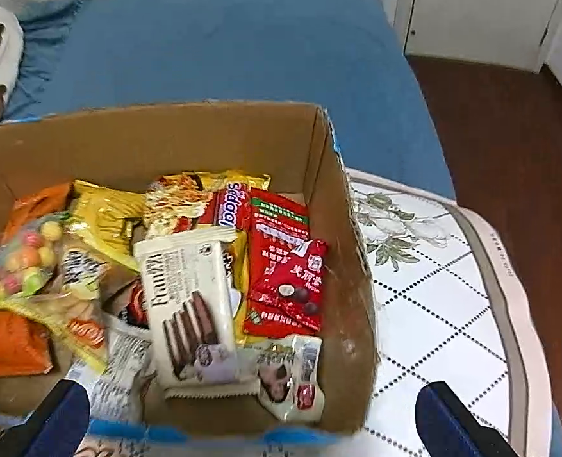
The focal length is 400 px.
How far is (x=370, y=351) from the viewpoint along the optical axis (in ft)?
0.635

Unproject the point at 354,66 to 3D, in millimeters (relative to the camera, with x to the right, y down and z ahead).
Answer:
(189, -410, 929)

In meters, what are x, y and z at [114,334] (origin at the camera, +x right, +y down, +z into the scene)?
(-0.122, 0.076, 0.264)

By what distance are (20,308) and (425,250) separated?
13.04 inches

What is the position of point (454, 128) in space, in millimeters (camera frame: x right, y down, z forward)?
(682, -401, 1416)

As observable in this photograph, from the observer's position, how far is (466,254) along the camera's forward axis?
14.11 inches

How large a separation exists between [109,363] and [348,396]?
162mm

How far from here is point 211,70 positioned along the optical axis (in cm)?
93.1

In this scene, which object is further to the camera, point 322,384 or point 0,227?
point 0,227

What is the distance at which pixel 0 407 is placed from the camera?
233mm

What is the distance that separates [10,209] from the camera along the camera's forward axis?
0.341m

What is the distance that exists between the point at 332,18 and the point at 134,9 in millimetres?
640

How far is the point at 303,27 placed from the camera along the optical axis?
1.022m

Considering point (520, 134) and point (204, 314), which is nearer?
point (204, 314)

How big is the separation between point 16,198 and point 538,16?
2.081 metres

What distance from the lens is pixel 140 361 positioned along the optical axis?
0.244 metres

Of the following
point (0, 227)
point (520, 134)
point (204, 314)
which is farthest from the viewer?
point (520, 134)

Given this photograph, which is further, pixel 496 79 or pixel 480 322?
pixel 496 79

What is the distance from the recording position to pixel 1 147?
29.5 cm

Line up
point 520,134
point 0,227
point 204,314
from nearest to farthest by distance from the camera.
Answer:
point 204,314, point 0,227, point 520,134

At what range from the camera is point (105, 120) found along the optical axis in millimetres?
295

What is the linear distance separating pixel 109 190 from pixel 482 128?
1.512 m

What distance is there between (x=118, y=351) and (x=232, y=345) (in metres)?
0.087
